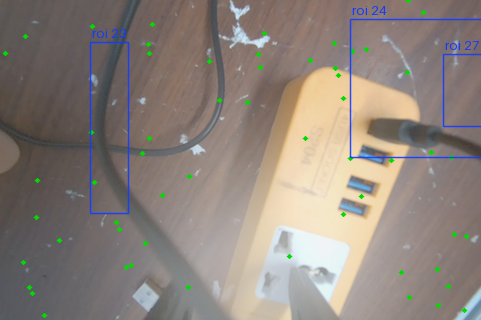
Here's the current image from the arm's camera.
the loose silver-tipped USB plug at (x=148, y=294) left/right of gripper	left
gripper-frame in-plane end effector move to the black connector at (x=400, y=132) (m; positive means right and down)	[0.055, -0.057]
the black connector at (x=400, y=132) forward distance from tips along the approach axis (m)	0.006
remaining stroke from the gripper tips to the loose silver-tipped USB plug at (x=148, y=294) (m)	0.013
